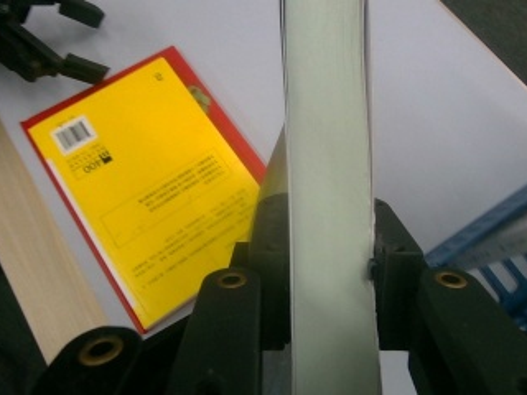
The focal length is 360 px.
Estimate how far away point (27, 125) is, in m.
0.352
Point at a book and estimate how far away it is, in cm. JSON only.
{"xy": [152, 162], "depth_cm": 32.9}
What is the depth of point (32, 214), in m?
0.355
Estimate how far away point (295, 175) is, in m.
0.074
